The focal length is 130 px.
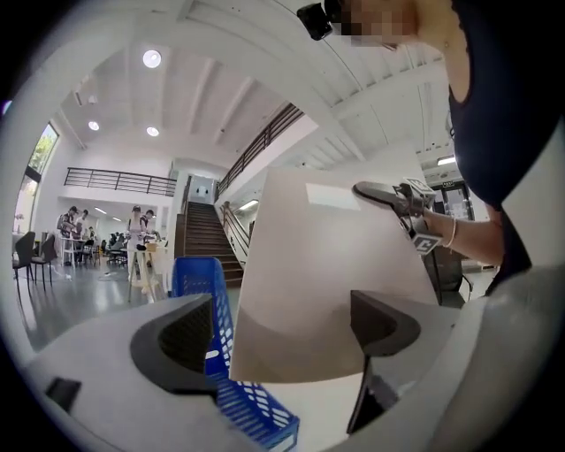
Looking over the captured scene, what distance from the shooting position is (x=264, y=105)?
4303 millimetres

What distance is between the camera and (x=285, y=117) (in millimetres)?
2409

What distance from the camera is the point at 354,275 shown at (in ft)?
0.438

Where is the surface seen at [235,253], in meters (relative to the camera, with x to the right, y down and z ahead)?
(-1.215, 0.712, 3.313)

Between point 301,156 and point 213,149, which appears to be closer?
point 301,156

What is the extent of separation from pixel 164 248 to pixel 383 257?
2.600 m

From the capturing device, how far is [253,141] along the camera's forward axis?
11.362 feet

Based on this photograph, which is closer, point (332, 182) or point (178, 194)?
point (332, 182)

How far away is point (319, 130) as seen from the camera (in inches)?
63.43

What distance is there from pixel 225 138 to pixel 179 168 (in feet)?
9.529

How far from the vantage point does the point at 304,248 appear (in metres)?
0.154

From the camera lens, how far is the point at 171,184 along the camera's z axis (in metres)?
4.908

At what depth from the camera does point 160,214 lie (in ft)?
14.540

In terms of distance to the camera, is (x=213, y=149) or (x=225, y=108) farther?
(x=213, y=149)

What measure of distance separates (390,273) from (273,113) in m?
6.511

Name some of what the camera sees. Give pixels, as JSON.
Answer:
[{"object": "file holder", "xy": [196, 276]}]

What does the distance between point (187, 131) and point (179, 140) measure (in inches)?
23.60

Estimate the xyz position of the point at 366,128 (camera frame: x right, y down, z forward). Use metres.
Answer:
(1.364, -1.591, 1.671)
